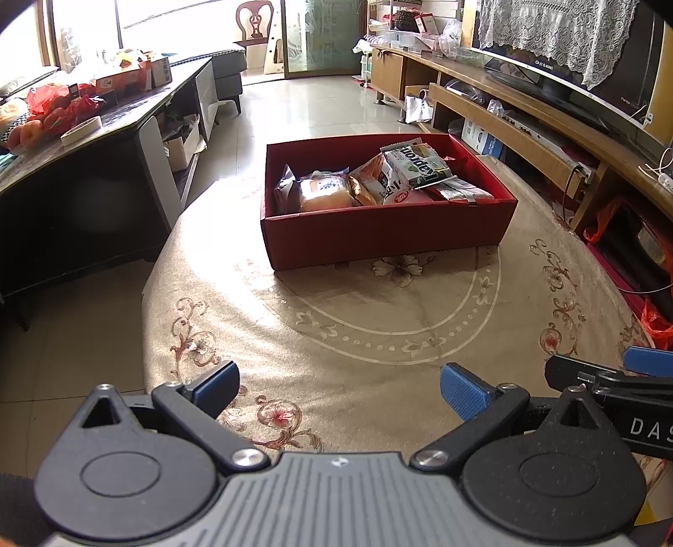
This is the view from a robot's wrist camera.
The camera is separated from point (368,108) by 155 cm.
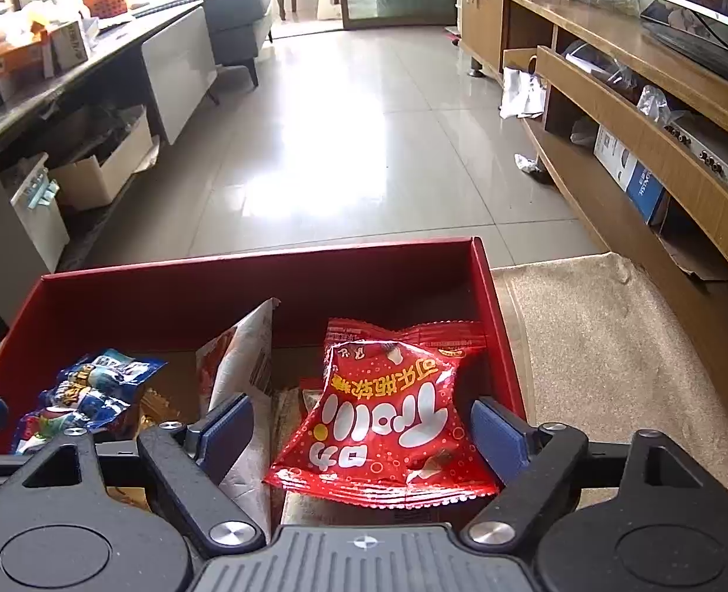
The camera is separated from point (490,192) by 86 cm.
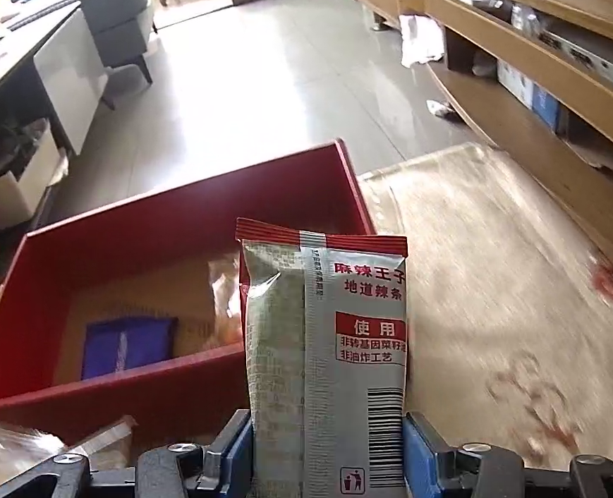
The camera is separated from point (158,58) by 199 cm.
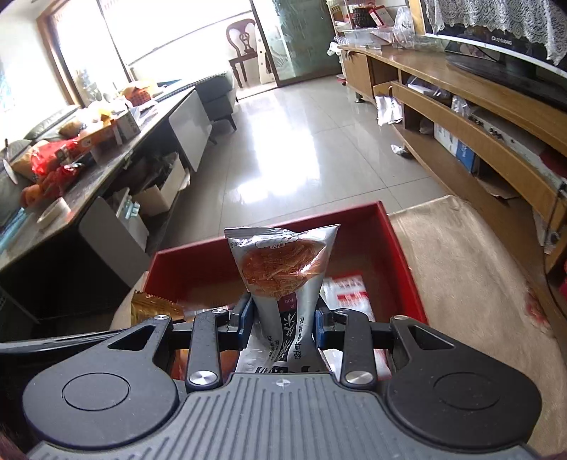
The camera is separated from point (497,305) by 20 cm.
